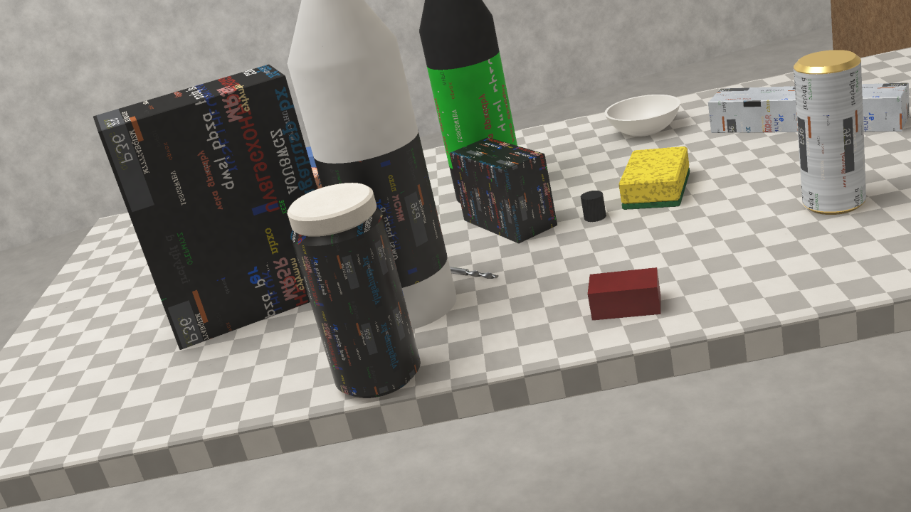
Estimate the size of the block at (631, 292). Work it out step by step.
Actual size ≈ 5.6 cm
Endpoints: (587, 297), (660, 290)
Size in pixels = √((660 - 587)² + (297 - 290)²) = 73 px
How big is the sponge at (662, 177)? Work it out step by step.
Actual size ≈ 7.0 cm
Endpoints: (619, 180), (688, 176)
Size in pixels = √((688 - 619)² + (180 - 176)²) = 69 px
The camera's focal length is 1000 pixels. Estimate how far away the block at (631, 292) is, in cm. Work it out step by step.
Distance = focal length × actual size / size in pixels = 1000 × 5.6 / 73 = 76.7 cm
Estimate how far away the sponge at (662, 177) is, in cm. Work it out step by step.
Distance = focal length × actual size / size in pixels = 1000 × 7.0 / 69 = 101.4 cm
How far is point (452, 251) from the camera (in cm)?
97.0
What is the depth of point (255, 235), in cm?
89.1
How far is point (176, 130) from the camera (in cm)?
83.6
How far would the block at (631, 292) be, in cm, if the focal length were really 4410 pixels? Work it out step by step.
Distance = focal length × actual size / size in pixels = 4410 × 5.6 / 73 = 338.3 cm
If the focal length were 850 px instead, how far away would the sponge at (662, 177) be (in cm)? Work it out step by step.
Distance = focal length × actual size / size in pixels = 850 × 7.0 / 69 = 86.2 cm
